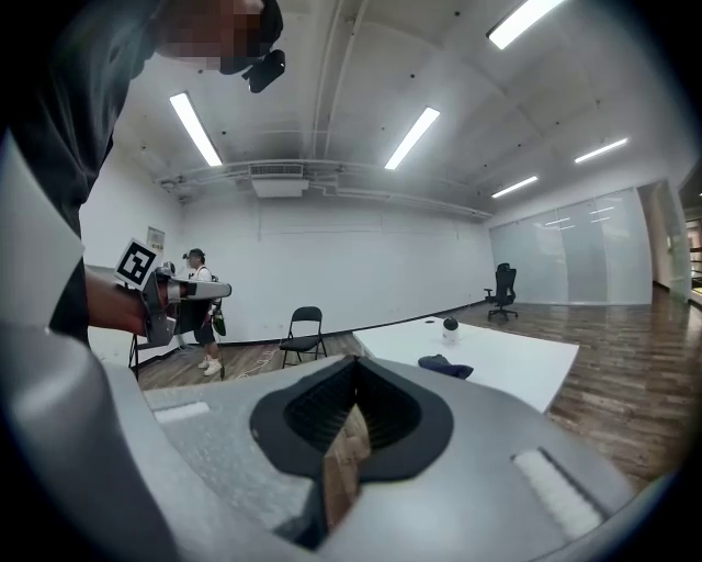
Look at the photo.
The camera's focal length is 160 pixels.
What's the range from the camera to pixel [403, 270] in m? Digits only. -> 3.44
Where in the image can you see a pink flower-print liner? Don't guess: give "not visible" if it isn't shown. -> not visible
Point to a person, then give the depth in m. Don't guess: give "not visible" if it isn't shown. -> [208, 338], 1.59 m
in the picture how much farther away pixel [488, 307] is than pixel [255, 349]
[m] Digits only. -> 1.19
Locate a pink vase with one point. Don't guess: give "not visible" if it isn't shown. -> not visible
